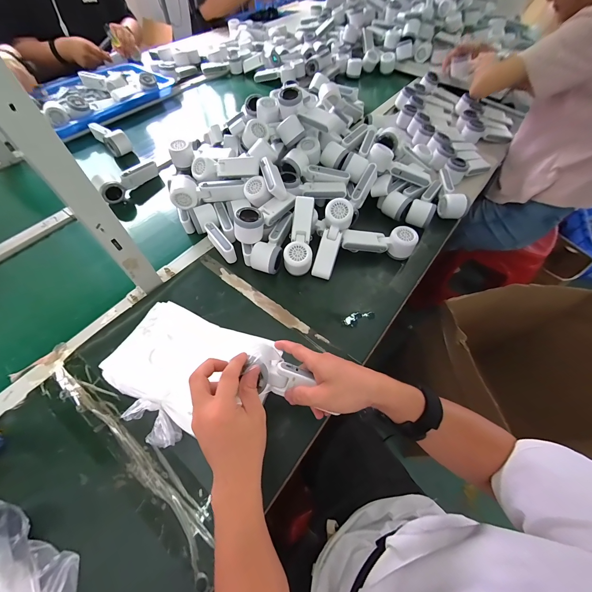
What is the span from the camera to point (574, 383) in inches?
38.70

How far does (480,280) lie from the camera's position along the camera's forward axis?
1397mm

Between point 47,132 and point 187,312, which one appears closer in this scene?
point 47,132

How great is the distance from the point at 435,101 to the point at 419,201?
58.7cm

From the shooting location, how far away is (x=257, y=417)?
30.0 cm

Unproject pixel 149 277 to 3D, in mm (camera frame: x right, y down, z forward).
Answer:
(-275, -34, 509)

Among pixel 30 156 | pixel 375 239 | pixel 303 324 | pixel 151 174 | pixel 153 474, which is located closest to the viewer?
pixel 30 156

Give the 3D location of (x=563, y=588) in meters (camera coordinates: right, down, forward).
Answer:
(0.208, 0.227, 0.210)

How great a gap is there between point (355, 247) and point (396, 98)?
27.60 inches

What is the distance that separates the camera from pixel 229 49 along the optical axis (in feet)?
3.77

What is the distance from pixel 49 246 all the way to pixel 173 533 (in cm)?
64.6

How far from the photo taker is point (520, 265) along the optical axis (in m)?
0.99

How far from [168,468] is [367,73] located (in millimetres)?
1447

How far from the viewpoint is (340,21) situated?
1208mm

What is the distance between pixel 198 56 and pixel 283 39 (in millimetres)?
387

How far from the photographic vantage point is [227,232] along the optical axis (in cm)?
58.7

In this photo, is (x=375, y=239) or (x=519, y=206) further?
(x=519, y=206)

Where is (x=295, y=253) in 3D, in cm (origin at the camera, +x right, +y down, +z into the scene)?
(0.0, -8.6, 54.3)

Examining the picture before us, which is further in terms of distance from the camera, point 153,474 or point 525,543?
point 153,474

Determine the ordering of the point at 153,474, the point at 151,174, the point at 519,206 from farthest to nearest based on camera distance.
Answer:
1. the point at 519,206
2. the point at 151,174
3. the point at 153,474

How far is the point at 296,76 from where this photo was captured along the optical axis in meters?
1.06

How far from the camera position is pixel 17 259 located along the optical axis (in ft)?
1.98

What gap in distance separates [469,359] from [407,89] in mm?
901
